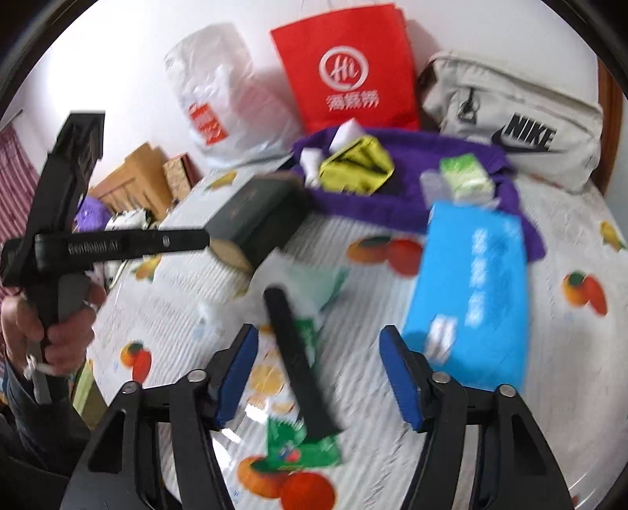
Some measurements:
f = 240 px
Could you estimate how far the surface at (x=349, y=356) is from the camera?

18.8 centimeters

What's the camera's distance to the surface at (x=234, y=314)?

22.0 centimeters

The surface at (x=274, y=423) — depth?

16.1 centimeters

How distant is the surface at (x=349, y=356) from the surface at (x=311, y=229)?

16.5 centimeters

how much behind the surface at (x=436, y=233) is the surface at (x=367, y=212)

9.1 centimeters

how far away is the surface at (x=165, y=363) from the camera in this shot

22.2 centimeters

